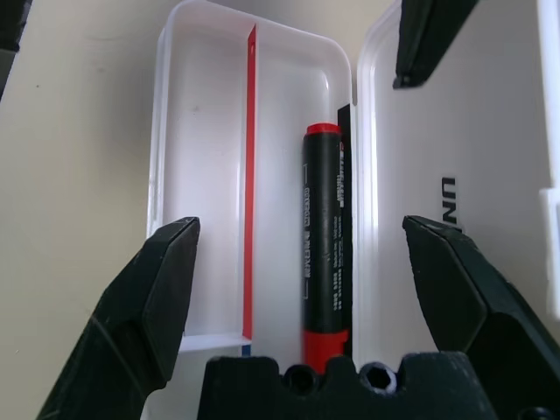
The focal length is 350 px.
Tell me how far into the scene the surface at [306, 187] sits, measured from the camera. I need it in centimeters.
15.9

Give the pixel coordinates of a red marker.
[323, 255]

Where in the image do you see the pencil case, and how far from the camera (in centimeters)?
[201, 176], 15.0 cm

